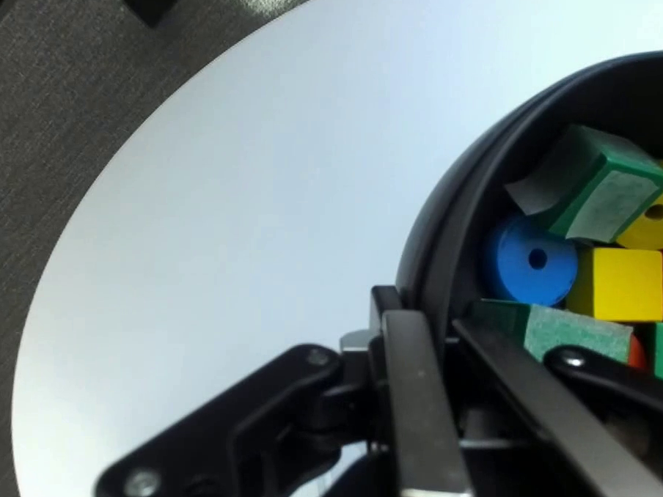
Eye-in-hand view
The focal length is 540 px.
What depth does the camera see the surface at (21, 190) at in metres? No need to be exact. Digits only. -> 1.15
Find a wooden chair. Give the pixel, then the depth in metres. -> Can't see any wooden chair.
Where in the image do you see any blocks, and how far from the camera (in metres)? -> (628, 284), 0.19 metres
